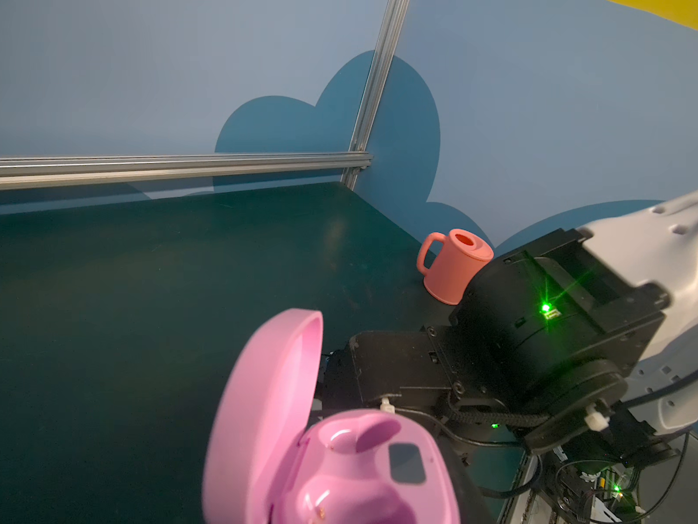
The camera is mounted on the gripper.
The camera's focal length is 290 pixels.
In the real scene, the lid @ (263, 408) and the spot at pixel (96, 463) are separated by 30.5 centimeters, point to point.
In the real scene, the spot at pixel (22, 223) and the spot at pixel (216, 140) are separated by 30.9 centimeters, point to point.
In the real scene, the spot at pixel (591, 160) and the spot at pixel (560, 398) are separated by 56.8 centimeters, point to point.
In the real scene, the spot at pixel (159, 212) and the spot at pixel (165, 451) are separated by 38.3 centimeters, point to point.
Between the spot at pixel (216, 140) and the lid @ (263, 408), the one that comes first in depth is the lid @ (263, 408).
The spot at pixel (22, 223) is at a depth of 42.1 centimeters.
